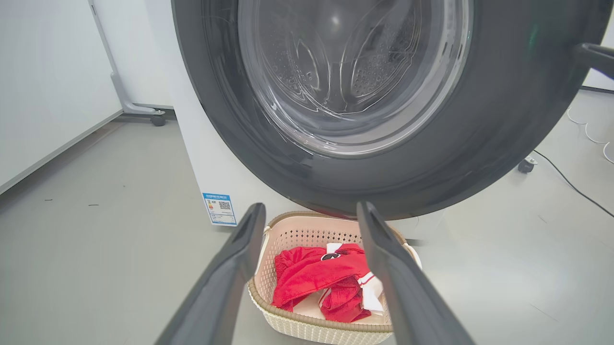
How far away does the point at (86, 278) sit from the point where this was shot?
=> 419 millimetres
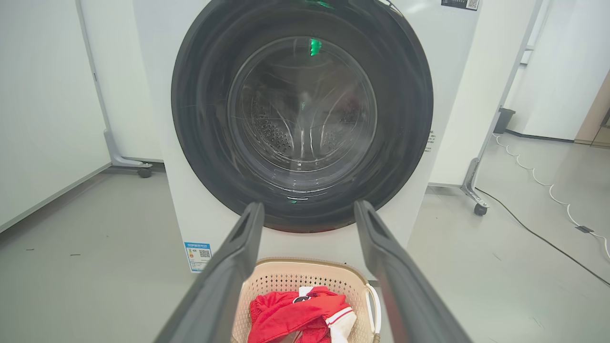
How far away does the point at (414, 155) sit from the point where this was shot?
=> 379 millimetres
